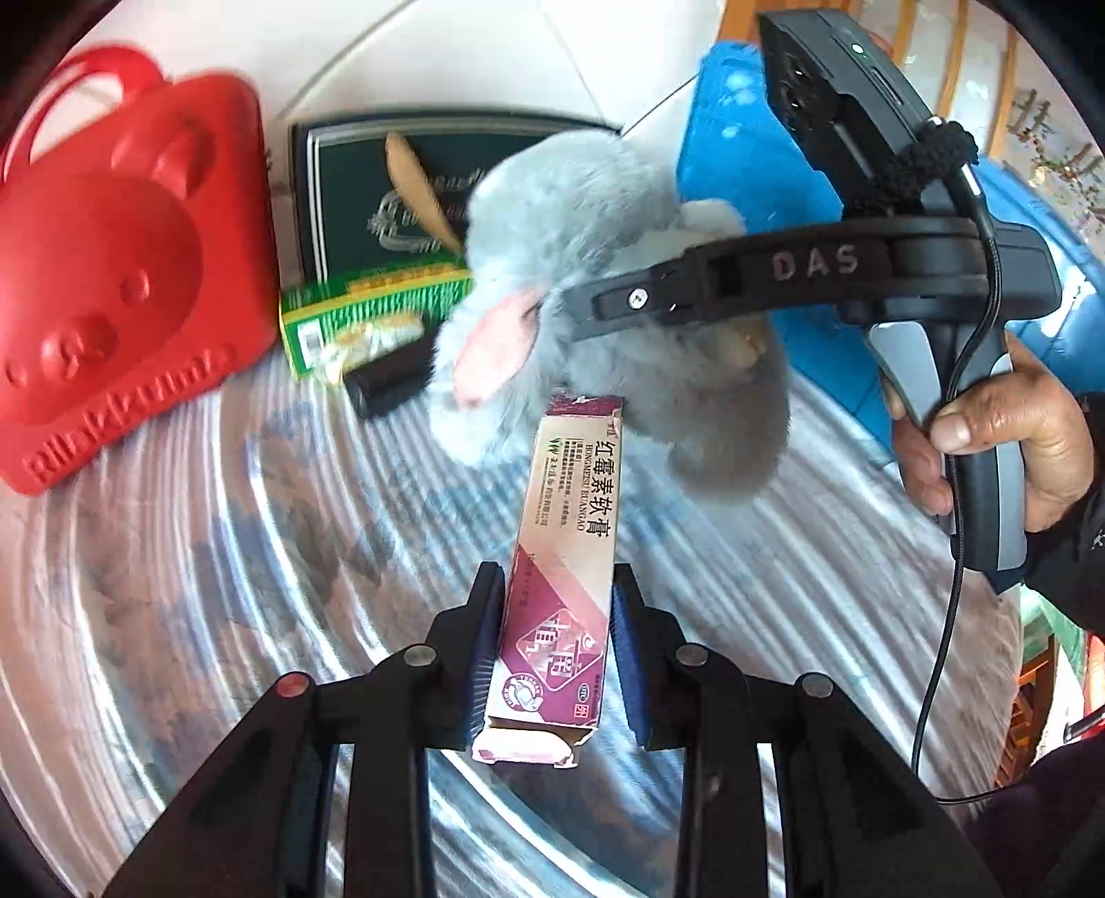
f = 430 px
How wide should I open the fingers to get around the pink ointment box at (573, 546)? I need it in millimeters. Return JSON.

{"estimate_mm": 27}

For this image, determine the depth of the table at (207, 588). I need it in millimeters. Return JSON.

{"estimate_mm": 156}

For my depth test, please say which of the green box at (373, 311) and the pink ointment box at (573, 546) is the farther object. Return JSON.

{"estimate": "green box"}

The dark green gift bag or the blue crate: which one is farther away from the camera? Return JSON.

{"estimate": "blue crate"}

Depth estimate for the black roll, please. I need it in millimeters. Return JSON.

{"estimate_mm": 259}

